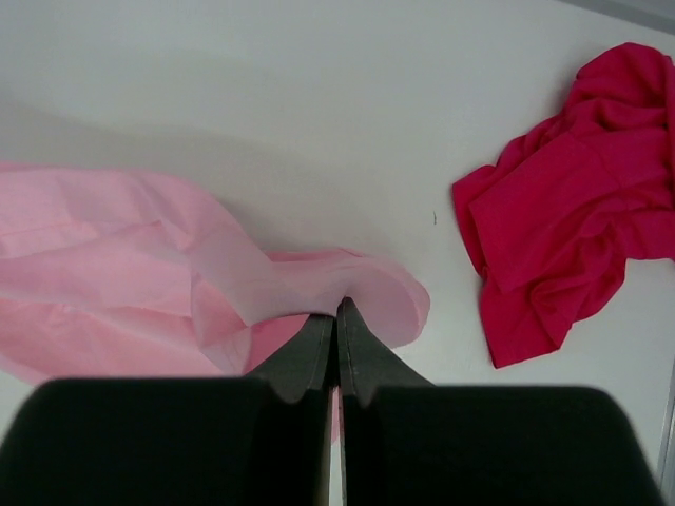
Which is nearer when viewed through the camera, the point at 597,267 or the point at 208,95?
the point at 597,267

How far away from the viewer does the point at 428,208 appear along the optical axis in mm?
434

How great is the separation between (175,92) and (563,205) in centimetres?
40.5

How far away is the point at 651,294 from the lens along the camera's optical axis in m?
0.447

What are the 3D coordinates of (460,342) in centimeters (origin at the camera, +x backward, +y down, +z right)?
(-42.5, 8.6, 12.6)

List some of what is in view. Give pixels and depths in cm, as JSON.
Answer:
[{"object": "red t-shirt", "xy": [570, 221], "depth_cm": 39.4}]

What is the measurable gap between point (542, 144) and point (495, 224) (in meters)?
0.102

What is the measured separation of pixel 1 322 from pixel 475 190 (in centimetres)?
42.3

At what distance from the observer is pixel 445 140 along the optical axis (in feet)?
1.449

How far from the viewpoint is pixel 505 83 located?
453mm

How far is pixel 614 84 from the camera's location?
16.13 inches

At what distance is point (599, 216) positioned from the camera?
39.6 centimetres

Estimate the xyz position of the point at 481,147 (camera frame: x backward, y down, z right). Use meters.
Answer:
(-0.444, -0.121, 0.154)

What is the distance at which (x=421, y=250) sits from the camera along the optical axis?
0.430 m

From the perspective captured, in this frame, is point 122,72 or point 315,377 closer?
point 315,377

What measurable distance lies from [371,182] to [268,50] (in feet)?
0.590

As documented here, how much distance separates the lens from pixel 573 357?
43.3cm
